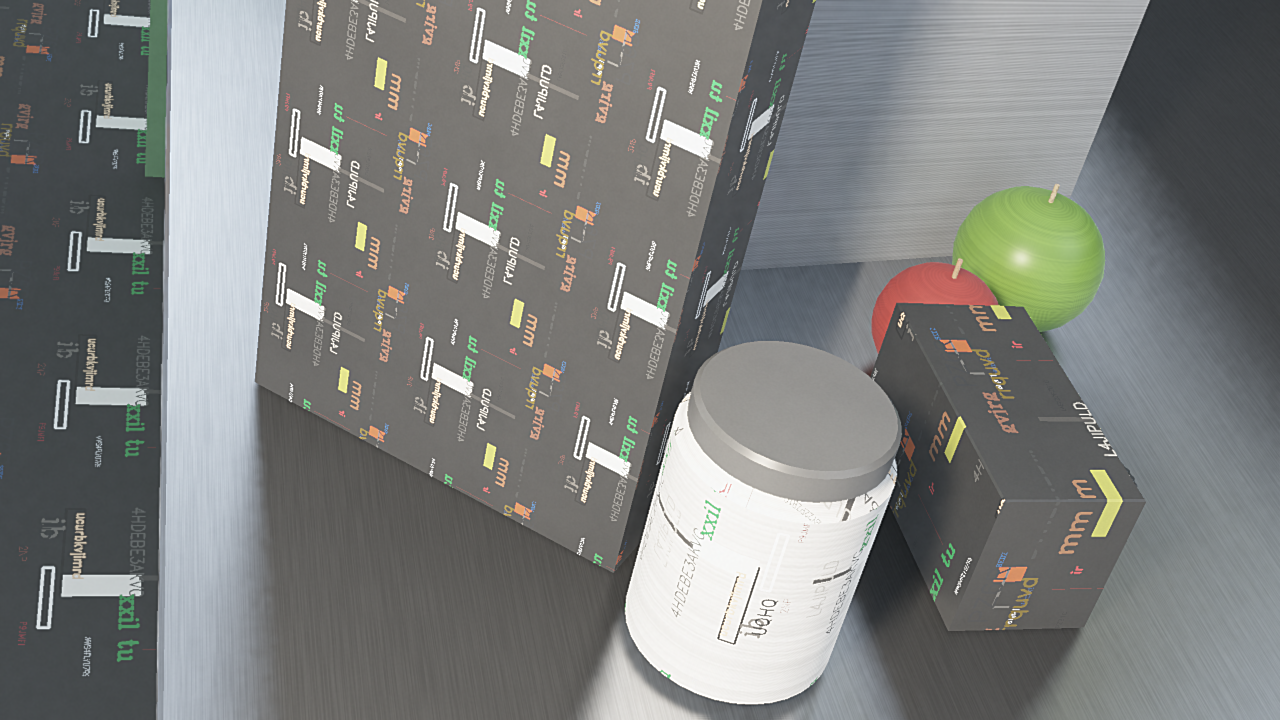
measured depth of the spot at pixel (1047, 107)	935 millimetres.
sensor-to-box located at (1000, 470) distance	708 millimetres.
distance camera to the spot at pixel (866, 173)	917 millimetres.
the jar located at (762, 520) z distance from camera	620 millimetres.
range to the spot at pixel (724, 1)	578 millimetres.
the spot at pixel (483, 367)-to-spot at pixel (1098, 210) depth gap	349 millimetres.
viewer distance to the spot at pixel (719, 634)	655 millimetres.
